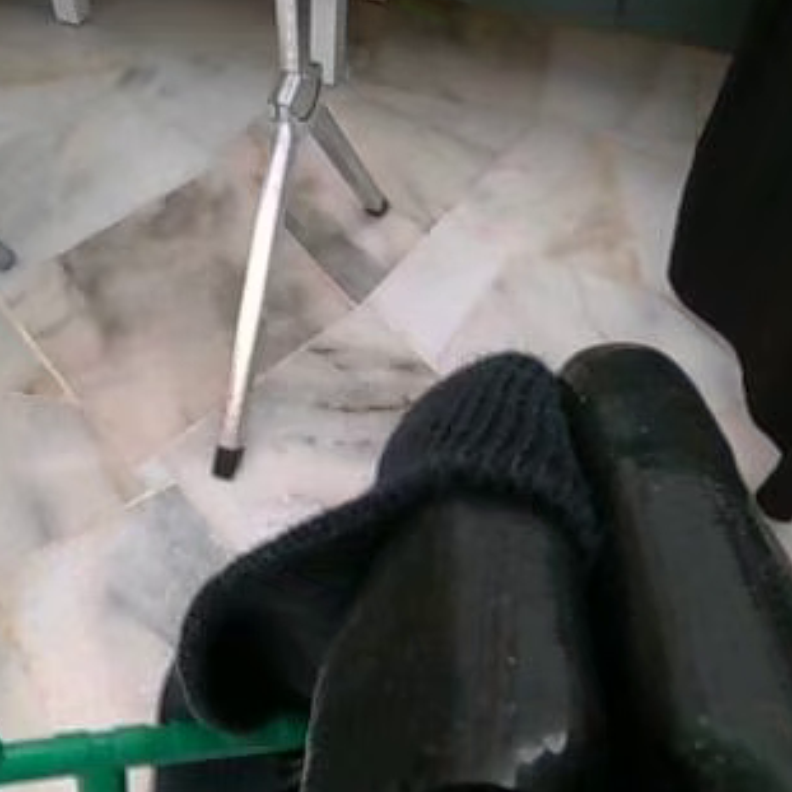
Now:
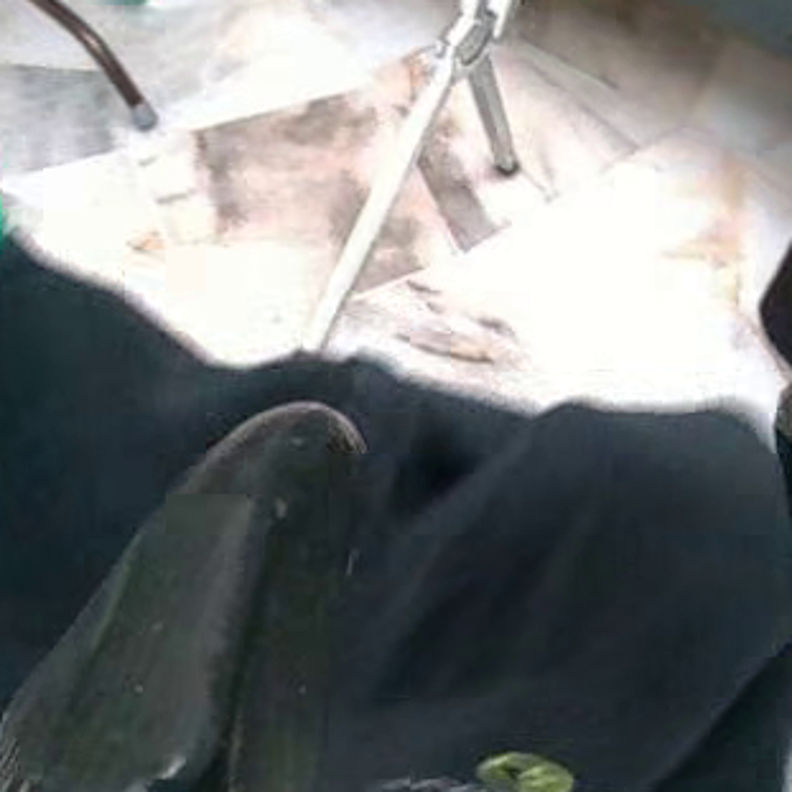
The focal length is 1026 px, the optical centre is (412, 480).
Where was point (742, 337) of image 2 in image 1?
[654, 309]
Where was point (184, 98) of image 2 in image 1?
[37, 227]
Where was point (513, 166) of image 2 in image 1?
[382, 205]
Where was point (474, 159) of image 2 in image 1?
[343, 208]
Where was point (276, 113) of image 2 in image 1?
[134, 216]
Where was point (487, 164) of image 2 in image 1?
[357, 210]
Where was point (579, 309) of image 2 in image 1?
[487, 327]
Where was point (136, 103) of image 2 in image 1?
out of view
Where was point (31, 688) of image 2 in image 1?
on the gripper
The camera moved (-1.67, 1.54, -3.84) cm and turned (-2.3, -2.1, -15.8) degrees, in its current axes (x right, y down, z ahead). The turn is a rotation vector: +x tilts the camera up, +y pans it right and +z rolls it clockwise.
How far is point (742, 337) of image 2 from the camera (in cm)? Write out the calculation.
In image 1: (654, 309)
Lens distortion: small
Without the rotation = (654, 309) rotated by (2.3, 2.1, 15.8) degrees = (739, 344)
Shift in y = 344 - 337 = 7 px, too small to triangulate
Depth ≈ 124.6 cm
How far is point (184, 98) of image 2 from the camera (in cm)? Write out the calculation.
In image 1: (37, 227)
Lens distortion: small
Without the rotation = (37, 227) rotated by (2.3, 2.1, 15.8) degrees = (163, 98)
Shift in x = 163 - 184 = -21 px
Pixels from centre = 163 - 412 = -249 px
Depth = (focal length · move right - pixels from centre · move ahead) / shift = (1026 · (-1.67) - (-249) · (-3.84)) / (-21) = (-1713.42 - 956.16) / (-21) = -2669.58 / (-21) = 127.1 cm
